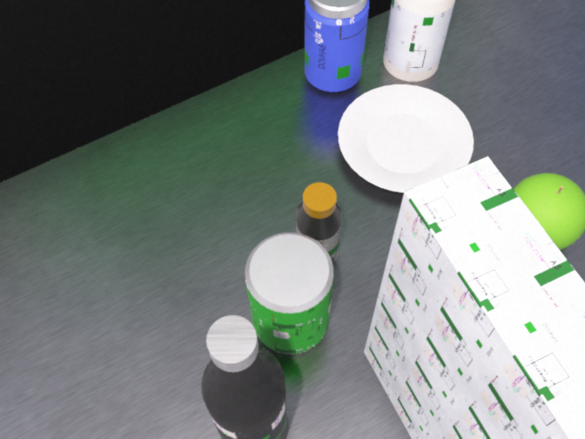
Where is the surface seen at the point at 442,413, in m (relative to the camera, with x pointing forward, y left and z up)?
(0.480, -0.108, -0.139)

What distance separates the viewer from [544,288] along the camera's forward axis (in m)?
0.353

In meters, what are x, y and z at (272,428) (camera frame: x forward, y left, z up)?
(0.501, 0.015, -0.157)

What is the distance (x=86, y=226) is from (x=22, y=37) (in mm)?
389

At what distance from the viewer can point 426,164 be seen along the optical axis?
73.3cm

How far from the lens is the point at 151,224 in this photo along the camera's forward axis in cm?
70.3

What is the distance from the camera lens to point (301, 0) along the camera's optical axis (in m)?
1.176

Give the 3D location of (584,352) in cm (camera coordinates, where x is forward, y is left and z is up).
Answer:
(33.6, -14.6, -6.6)

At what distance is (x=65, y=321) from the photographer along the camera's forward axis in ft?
2.131

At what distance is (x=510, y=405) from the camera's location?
14.34 inches

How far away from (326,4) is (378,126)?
0.496 feet

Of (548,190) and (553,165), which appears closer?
(548,190)

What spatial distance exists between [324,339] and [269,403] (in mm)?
185

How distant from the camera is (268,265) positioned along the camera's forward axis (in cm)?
55.6

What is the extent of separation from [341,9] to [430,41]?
0.122 meters

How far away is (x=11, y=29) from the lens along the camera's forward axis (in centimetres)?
91.9

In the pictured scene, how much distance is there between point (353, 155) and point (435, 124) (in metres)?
0.108

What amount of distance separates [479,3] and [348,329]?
479 mm

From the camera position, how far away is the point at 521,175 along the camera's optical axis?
729 mm
